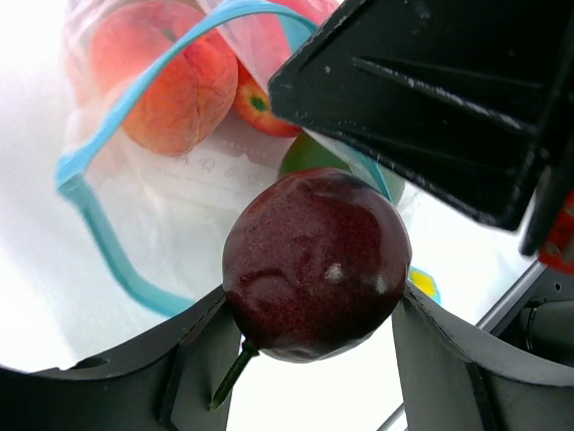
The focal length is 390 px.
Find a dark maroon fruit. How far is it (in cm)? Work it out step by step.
Position in the image: (319, 249)
Opposite edges: (256, 198), (326, 357)
Size in pixels = √((326 − 256)² + (357 − 198)²) = 174 px
Actual size ≈ 5.2 cm
Depth = focal length × actual size / size in pixels = 390 × 5.2 / 174 = 11.7 cm
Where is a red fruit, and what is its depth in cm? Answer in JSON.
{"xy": [251, 105], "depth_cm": 21.4}
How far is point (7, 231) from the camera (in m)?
0.183
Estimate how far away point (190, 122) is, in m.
0.180
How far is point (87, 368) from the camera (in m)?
0.068
